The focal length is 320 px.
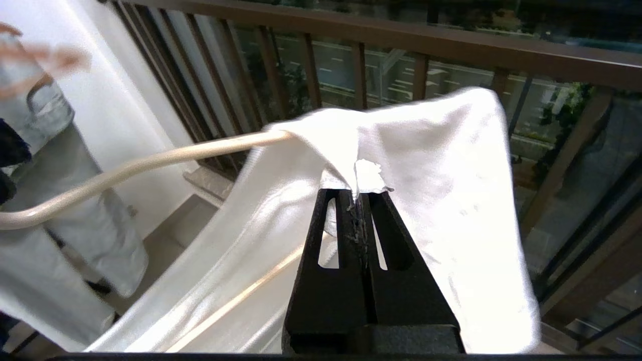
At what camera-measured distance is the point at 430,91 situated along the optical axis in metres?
0.613

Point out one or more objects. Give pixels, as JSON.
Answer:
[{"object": "garment", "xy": [441, 201]}, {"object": "hanger wire", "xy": [151, 161]}]

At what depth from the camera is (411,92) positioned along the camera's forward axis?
2.077ft
